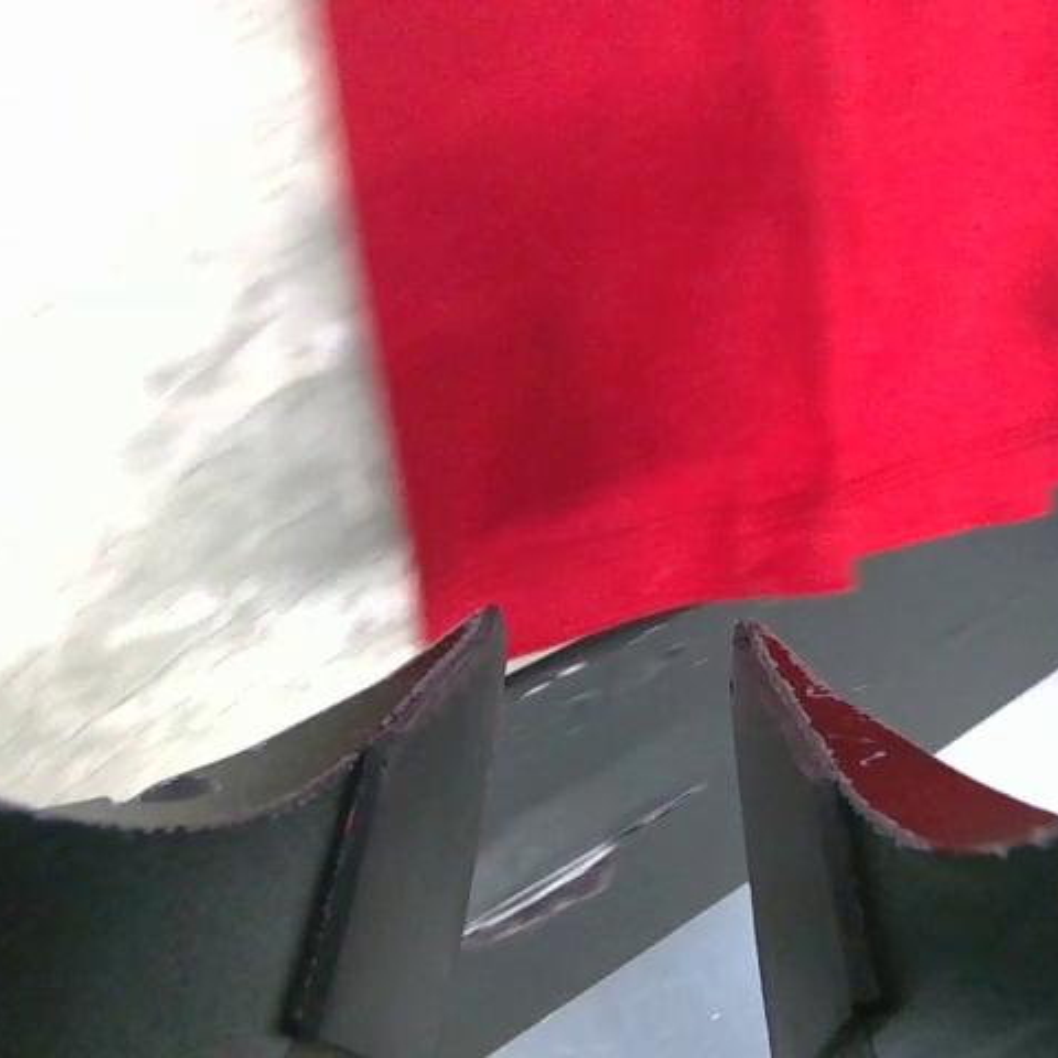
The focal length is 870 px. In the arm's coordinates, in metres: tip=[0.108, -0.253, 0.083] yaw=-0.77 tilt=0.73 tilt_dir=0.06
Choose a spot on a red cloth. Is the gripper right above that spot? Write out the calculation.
Red cloth: at (739, 281)
Spot straight below the gripper: (471, 511)
Offset right in the picture ≈ 0.071 m
Offset up in the picture ≈ 0.052 m
Picture right, in the arm's axes = (cos(yaw), sin(yaw)) = (cos(-0.77), sin(-0.77)) = (0.718, -0.696)
Picture up, in the arm's axes = (-sin(yaw), cos(yaw)) = (0.696, 0.718)
Move = offset right × picture right + offset up × picture up = 0.071 × (0.718, -0.696) + 0.052 × (0.696, 0.718) = (0.087, -0.012) m
New position = tip + move = (0.108, -0.253) + (0.087, -0.012) = (0.195, -0.265) m
Distance to move = √(0.087² + (-0.012)²) = 0.088 m
Lined up (within 0.02 m)? 0.088 ≥ 0.02, so no
